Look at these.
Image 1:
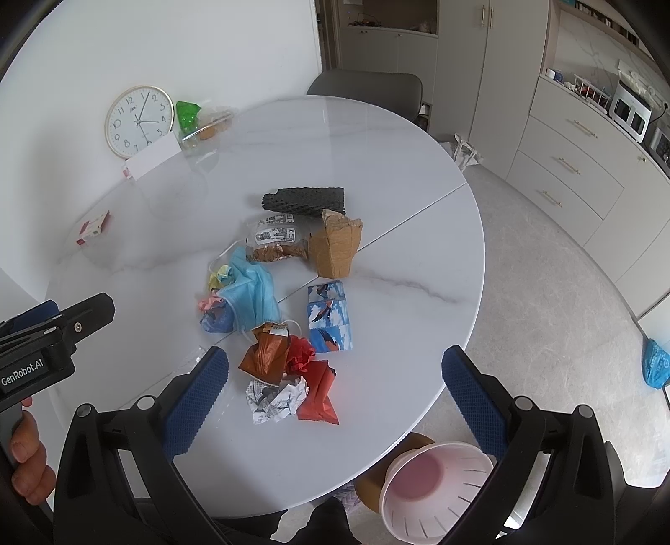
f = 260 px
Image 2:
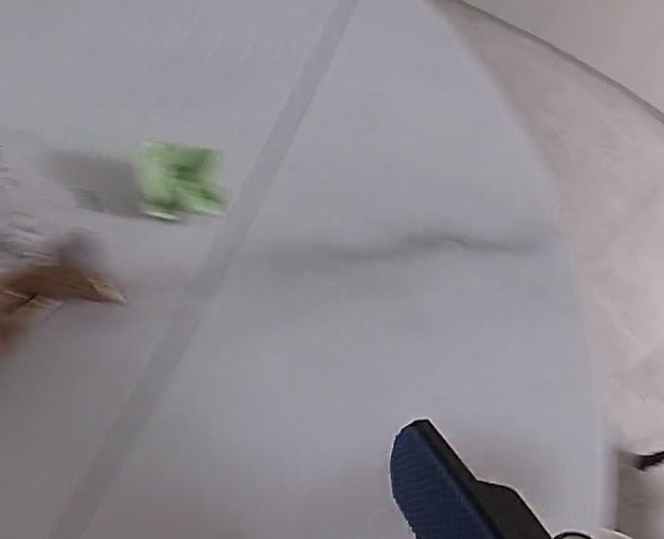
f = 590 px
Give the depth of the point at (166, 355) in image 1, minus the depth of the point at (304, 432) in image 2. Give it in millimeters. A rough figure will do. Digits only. 96
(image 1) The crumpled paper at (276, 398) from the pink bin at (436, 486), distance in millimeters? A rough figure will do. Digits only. 627
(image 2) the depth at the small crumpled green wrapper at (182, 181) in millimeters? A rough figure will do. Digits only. 254
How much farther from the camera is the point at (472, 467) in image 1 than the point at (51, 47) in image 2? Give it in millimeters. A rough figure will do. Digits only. 124
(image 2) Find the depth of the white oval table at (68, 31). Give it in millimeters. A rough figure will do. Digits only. 291
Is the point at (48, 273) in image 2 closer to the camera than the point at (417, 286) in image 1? Yes.
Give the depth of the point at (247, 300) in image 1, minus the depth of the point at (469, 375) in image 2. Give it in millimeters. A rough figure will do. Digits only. 73
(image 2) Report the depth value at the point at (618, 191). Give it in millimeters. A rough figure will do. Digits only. 1581
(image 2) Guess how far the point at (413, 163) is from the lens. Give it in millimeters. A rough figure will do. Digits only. 306
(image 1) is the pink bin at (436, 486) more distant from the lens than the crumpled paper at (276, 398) Yes.
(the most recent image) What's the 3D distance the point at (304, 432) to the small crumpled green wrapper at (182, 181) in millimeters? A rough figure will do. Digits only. 122
